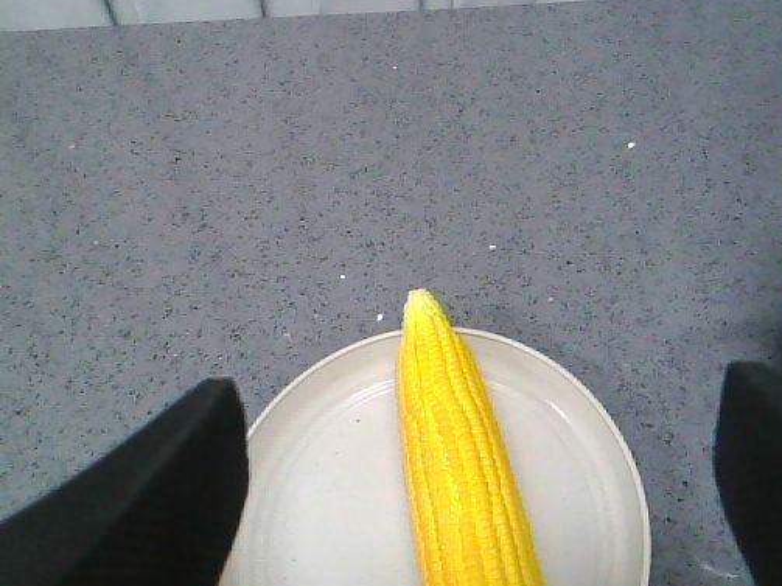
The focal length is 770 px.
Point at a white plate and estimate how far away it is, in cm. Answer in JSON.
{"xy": [322, 552], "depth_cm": 35.5}
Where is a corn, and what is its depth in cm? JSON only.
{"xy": [482, 575], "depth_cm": 30.9}
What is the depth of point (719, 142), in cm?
54.5
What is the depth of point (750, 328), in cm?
44.5
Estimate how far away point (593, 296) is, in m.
0.46
